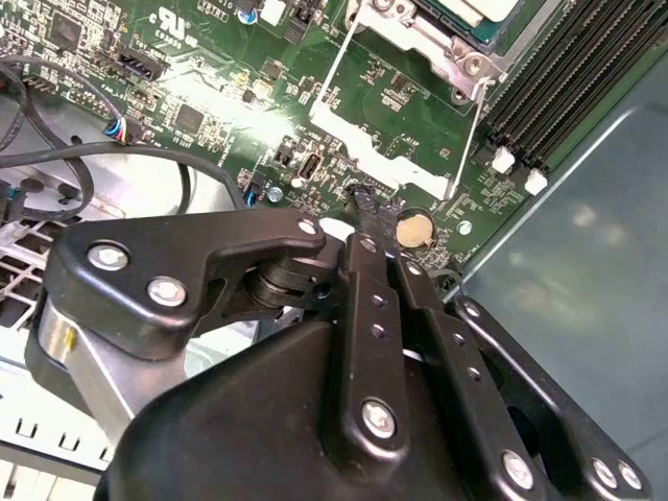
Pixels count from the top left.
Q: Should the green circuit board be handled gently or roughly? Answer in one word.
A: Gently
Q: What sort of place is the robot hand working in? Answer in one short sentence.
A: It is working inside an open metal computer case.
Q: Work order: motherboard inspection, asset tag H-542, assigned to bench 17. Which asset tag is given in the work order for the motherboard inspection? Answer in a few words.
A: H-542
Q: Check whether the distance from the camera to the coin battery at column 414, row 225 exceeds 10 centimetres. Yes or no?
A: Yes
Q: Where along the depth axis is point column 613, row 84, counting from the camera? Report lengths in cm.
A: Around 17.8 centimetres
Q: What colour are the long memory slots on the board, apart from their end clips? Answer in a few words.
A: Black
